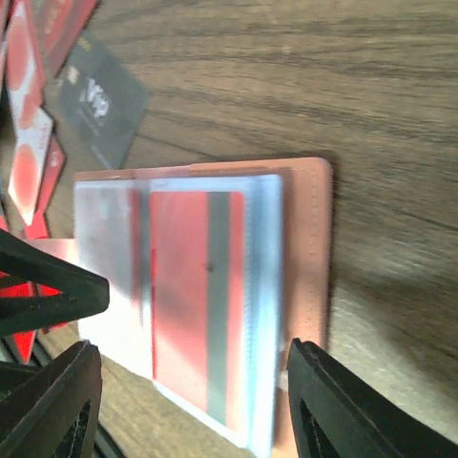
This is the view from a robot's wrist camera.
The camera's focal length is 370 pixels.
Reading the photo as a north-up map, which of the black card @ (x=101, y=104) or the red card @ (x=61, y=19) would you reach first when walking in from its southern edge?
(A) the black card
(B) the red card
(A) the black card

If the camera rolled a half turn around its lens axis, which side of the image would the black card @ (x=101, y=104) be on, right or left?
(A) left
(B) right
(B) right

